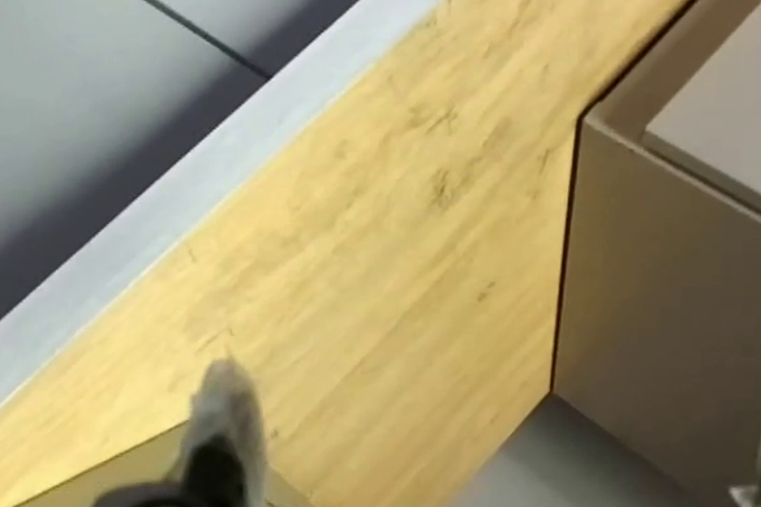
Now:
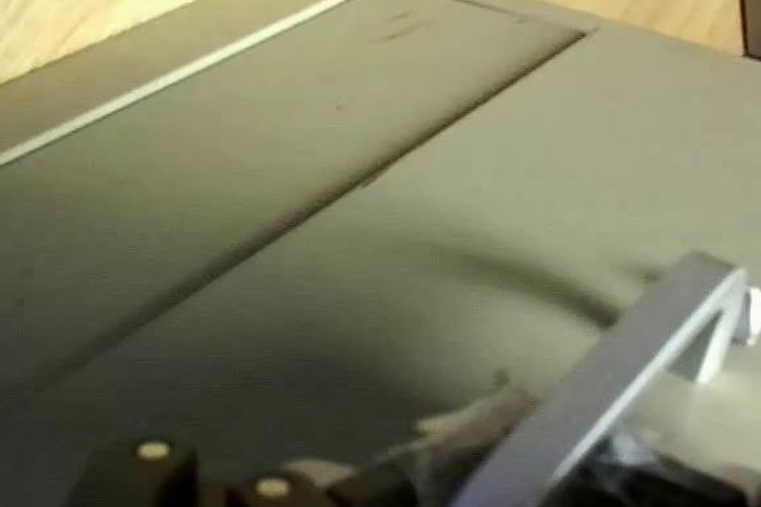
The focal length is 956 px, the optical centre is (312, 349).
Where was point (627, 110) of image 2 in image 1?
out of view
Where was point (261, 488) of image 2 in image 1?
on the gripper
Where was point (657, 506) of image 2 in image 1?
on the gripper
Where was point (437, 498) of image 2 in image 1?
on the gripper
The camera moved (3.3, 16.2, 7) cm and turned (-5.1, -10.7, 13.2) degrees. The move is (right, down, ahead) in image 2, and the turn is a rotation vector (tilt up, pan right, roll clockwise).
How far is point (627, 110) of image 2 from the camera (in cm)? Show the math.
Match in image 1: out of view, so can't triangulate
Depth by eye ≈ 28.1 cm
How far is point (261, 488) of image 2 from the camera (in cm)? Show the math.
Match in image 1: it moves with the camera, so can't triangulate
Depth by eye ≈ 12.2 cm
